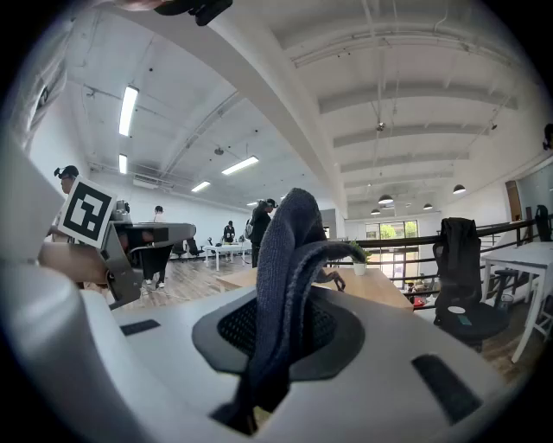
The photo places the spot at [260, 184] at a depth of 6.3 m.
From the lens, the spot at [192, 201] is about 5.4 m away.
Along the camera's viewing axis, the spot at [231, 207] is 6.7 m out.
